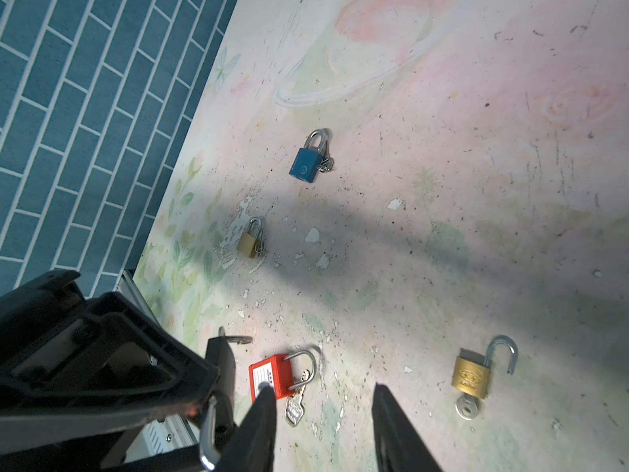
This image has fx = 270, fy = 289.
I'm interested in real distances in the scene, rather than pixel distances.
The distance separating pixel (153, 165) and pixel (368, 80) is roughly 57 centimetres.
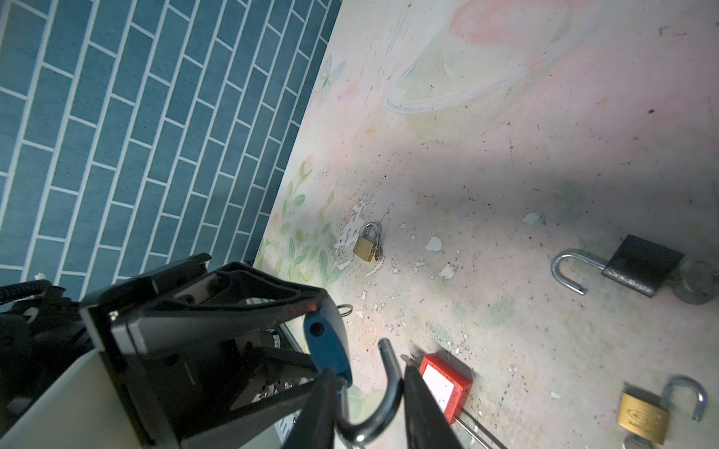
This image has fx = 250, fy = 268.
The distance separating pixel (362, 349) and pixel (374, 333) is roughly 3 centimetres.
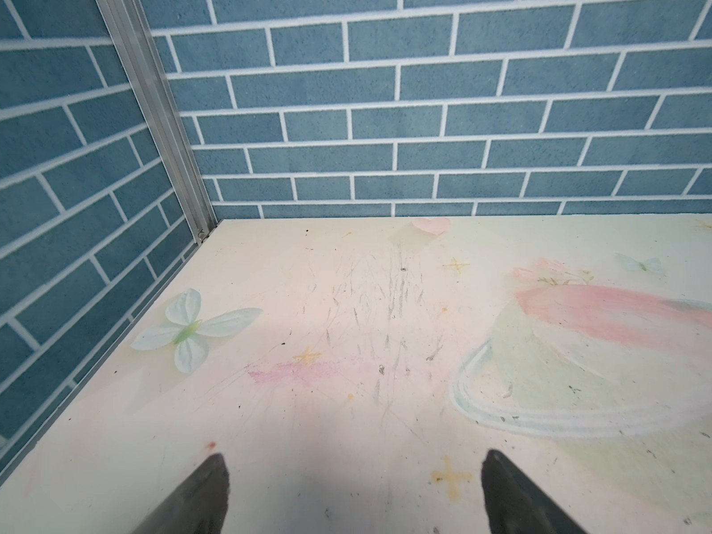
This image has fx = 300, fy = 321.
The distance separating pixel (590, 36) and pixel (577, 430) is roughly 39 centimetres.
